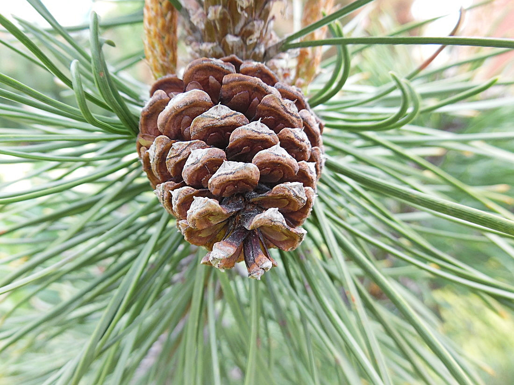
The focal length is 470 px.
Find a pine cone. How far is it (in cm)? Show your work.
Position in the image: (232, 158)
Edges: (195, 60), (271, 266)
Apparent span = √((271 - 195)² + (266 - 60)²) = 220 px
True span ≈ 6.0 cm
Depth = focal length × true span / apparent span = 470 × 6.0 / 220 = 12.8 cm
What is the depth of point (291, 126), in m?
0.13
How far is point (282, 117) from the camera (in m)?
0.13
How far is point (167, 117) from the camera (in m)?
0.13
